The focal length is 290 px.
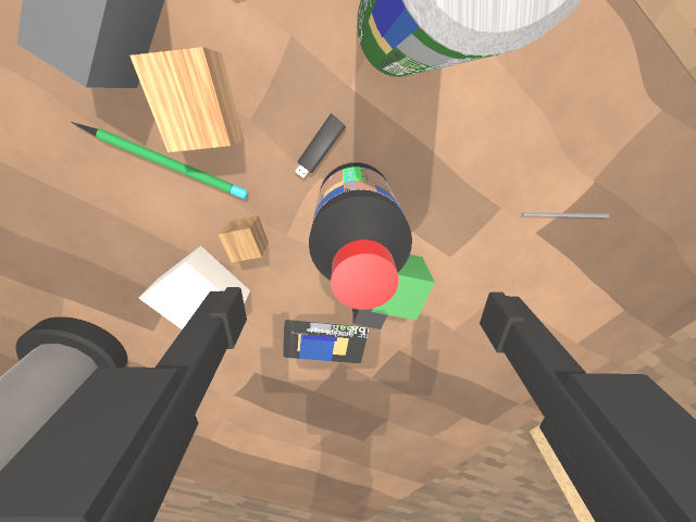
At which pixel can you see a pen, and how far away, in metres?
(164, 161), 0.202 metres

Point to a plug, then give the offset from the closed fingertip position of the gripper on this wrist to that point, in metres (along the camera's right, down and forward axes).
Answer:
(320, 146), offset (-0.027, -0.100, 0.066)

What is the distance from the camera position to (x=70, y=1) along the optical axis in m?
0.131

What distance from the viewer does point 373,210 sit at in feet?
0.459

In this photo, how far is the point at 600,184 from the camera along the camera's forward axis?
0.731 feet

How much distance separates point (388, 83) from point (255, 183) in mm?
116

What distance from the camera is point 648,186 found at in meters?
0.224

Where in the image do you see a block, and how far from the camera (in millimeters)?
(409,290), 223 millimeters

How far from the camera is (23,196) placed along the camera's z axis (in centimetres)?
22.0

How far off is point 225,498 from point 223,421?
2.046 meters

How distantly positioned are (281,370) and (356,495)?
332 millimetres

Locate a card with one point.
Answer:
[324, 342]

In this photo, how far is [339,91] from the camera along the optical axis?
0.188 m

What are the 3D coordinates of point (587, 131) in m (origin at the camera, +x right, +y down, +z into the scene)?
(0.169, -0.092, 0.203)

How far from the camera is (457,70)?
18.3 cm

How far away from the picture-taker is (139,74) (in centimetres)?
15.8

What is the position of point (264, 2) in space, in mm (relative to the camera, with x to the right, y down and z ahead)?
(-48, -148, 165)

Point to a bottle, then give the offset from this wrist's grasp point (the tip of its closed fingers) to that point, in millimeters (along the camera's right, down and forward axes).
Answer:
[359, 236], offset (-2, -32, 1)

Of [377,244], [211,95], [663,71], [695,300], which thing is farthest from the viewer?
[695,300]

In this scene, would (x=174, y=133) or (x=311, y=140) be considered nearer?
(x=174, y=133)

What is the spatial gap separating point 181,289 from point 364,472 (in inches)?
16.12

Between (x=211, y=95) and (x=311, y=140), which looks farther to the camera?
(x=311, y=140)
